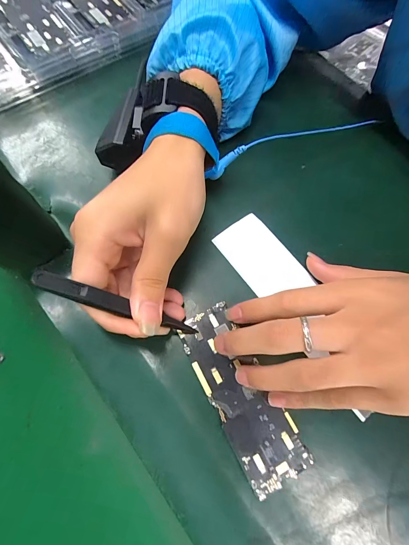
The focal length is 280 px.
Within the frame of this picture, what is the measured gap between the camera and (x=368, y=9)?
24.7 cm

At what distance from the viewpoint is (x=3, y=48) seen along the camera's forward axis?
28.6 cm

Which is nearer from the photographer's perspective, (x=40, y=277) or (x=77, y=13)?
(x=40, y=277)

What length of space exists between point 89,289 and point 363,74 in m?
0.630

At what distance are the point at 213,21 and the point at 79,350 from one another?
0.264 m

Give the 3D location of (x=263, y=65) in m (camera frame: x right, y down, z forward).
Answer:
(0.050, -0.175, 0.237)

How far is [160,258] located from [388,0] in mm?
297

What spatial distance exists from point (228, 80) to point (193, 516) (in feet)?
1.028

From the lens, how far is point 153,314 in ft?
0.562

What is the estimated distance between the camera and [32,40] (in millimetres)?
291

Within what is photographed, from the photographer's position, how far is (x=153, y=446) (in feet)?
0.631

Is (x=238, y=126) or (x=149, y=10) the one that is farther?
(x=149, y=10)

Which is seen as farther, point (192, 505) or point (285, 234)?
point (285, 234)

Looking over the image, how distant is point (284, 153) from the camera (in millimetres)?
266

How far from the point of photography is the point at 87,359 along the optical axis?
20.4 centimetres

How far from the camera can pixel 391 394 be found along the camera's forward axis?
0.151 meters

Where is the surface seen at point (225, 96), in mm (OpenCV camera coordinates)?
(17, -144, 230)

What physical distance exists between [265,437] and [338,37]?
0.368 meters

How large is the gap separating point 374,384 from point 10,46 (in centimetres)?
43.5

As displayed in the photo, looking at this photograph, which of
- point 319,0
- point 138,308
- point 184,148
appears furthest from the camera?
point 319,0

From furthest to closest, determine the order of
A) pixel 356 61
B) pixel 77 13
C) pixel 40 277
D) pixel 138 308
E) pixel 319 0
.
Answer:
pixel 356 61, pixel 77 13, pixel 319 0, pixel 138 308, pixel 40 277

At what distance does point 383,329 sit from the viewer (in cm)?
15.1

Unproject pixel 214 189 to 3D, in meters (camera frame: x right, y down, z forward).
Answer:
(0.009, -0.075, 0.255)
